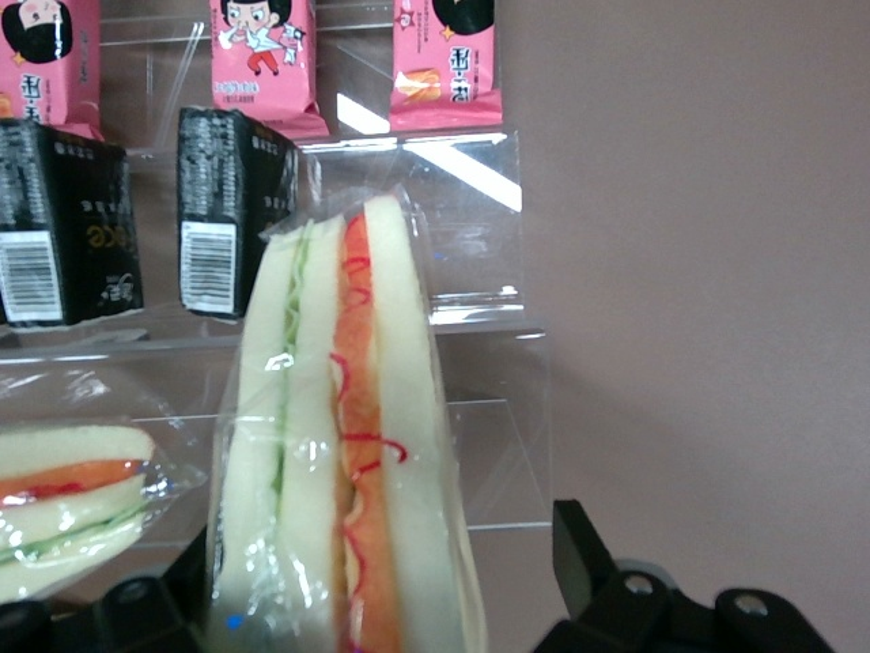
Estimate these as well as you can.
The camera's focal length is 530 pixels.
the move, not forward, that aims the claw at the sandwich @ 339,448? Report lengths in metres. -> left: 0.014; up: 0.029
